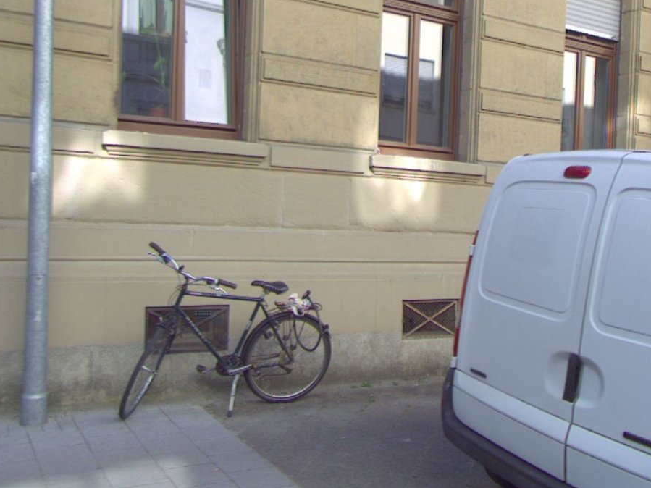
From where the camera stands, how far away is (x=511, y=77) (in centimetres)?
691

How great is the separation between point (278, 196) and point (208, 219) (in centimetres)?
63

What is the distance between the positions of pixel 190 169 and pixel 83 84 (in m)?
0.96

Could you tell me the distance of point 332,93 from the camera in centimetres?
605

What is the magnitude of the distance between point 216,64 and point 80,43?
5.46 feet

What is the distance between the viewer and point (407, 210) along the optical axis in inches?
254

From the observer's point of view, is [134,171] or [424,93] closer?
[134,171]

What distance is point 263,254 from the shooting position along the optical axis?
5.75m

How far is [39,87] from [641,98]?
6341mm

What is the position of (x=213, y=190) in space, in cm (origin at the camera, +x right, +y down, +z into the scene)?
(-87, -40, 559)

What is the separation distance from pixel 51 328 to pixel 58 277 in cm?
33

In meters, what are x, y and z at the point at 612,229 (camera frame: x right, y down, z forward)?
(1.11, -0.05, 2.72)

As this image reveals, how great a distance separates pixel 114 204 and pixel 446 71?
3493 millimetres

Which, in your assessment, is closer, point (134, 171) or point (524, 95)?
point (134, 171)

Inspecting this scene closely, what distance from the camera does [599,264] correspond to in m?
2.74

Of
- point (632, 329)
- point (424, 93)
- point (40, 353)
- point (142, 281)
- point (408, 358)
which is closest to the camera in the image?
point (632, 329)

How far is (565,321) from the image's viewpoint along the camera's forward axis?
2.88 m

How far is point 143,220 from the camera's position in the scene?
5356 millimetres

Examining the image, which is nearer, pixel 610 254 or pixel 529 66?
pixel 610 254

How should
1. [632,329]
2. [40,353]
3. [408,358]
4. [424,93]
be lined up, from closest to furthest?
[632,329] → [40,353] → [408,358] → [424,93]

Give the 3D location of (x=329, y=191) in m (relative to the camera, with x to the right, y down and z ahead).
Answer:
(0.04, -0.43, 6.07)

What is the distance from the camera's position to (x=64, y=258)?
16.6 ft

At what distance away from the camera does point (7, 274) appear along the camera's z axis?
16.0 feet
